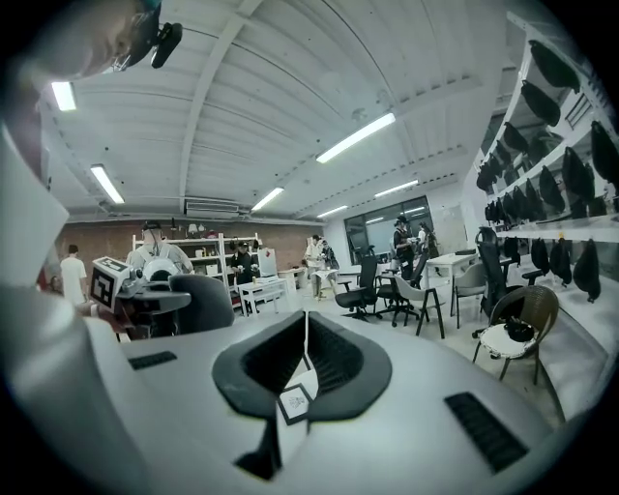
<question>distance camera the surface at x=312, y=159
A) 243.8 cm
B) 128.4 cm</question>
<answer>A</answer>
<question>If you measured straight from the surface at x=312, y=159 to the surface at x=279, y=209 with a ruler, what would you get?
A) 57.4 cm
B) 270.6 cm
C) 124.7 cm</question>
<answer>B</answer>
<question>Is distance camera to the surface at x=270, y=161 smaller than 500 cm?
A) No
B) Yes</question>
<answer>B</answer>
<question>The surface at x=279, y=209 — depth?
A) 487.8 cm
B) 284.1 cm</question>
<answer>A</answer>
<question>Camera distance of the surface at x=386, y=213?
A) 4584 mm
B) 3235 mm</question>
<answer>A</answer>
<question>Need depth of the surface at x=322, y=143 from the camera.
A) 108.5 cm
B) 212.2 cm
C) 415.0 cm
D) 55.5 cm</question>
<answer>B</answer>
